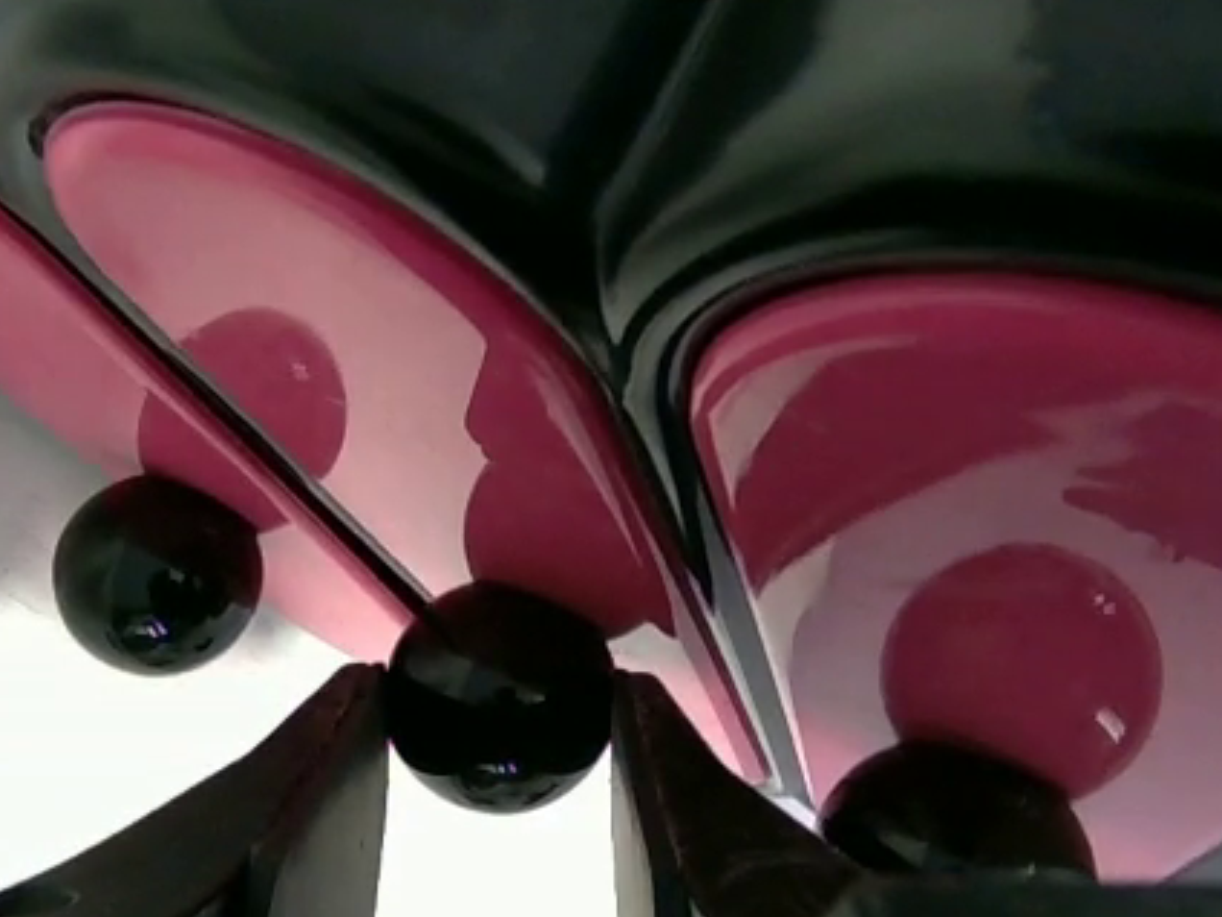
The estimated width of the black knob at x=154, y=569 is 29 mm.
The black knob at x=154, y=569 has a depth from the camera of 160 mm.
